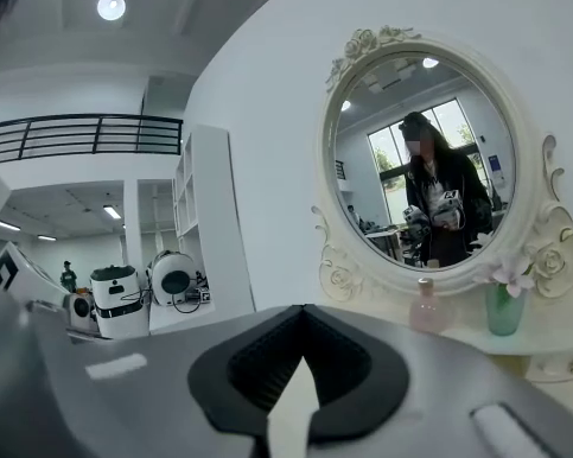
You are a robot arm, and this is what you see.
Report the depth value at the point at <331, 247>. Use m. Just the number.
0.506
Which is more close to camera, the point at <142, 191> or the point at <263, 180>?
point at <263, 180>
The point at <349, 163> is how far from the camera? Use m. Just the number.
0.461
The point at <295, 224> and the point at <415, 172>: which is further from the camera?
point at <295, 224>
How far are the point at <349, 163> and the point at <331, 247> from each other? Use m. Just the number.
0.247
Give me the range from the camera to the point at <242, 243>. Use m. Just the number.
1.105
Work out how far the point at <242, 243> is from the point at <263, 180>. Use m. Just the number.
0.466
